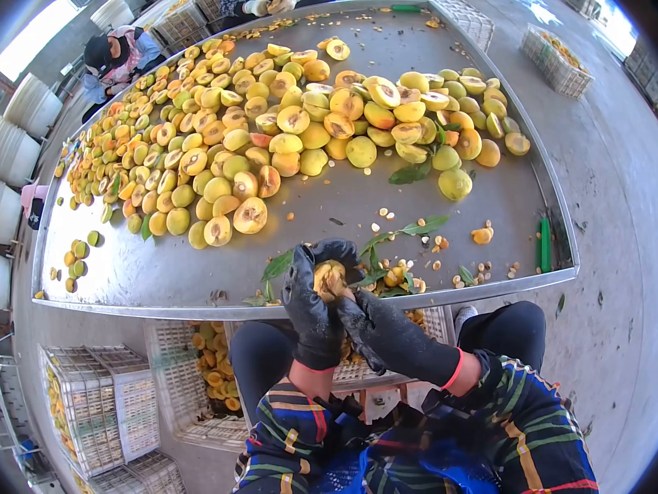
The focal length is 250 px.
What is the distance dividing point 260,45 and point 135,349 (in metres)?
1.505

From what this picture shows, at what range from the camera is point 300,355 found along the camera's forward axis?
282 mm

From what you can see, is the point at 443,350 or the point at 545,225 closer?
the point at 443,350

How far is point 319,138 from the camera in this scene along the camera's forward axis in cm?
46.3

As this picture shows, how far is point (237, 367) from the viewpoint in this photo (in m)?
0.339

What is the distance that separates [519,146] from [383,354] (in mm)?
514

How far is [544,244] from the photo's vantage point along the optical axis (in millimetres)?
365

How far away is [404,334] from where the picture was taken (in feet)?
0.782

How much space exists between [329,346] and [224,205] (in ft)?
1.094

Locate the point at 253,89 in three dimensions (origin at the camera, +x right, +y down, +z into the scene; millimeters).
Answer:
(-184, -397, 524)

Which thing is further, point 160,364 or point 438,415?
point 160,364

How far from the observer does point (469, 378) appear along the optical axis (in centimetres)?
21.3

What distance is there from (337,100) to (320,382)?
1.545 ft

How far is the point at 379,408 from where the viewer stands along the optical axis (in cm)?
71.2

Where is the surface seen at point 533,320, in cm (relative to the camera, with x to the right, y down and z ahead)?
(30.2, 10.4, 26.8)

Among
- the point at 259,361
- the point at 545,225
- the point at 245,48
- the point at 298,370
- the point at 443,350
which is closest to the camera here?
the point at 443,350

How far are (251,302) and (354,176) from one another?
1.013 ft

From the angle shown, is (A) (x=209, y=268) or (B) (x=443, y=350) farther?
(A) (x=209, y=268)

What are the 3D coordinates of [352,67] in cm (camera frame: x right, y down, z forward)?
(6.9, -50.2, 57.2)

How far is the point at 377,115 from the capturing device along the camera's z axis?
16.53 inches

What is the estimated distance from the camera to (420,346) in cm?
23.2

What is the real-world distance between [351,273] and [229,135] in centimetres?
39.3

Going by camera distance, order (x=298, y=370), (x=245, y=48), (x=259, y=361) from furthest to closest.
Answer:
(x=245, y=48), (x=259, y=361), (x=298, y=370)
